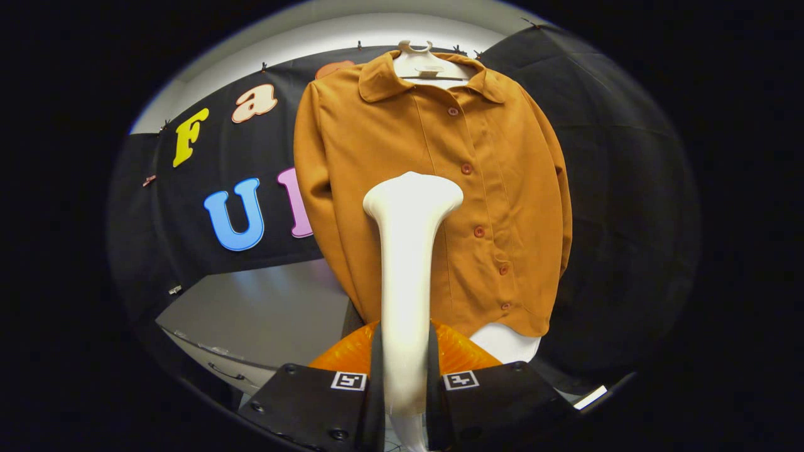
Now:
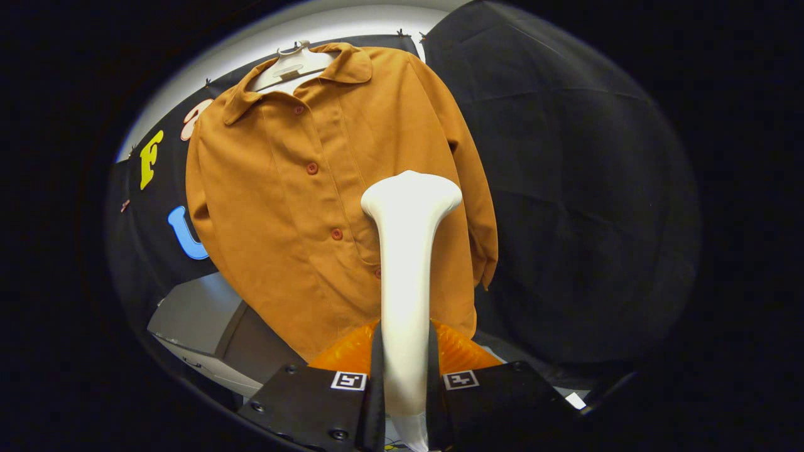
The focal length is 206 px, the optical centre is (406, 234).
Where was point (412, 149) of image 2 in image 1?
[536, 168]
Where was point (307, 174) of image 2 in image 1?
[461, 173]
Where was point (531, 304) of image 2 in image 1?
[568, 316]
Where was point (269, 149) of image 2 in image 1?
[423, 140]
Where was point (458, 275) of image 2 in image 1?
[550, 276]
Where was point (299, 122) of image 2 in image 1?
[453, 123]
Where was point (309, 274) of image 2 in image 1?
[445, 269]
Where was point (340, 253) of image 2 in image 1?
[478, 250]
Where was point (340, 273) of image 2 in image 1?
[473, 269]
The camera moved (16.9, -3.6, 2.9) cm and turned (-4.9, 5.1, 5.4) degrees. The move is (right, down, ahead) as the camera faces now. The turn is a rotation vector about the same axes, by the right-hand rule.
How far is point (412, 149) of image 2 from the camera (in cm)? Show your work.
Same point in image 1: (536, 168)
Lens distortion: too large to triangulate
Estimated depth ≈ 25.6 cm
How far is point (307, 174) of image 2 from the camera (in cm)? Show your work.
Same point in image 1: (461, 173)
Lens distortion: too large to triangulate
Estimated depth ≈ 23.3 cm
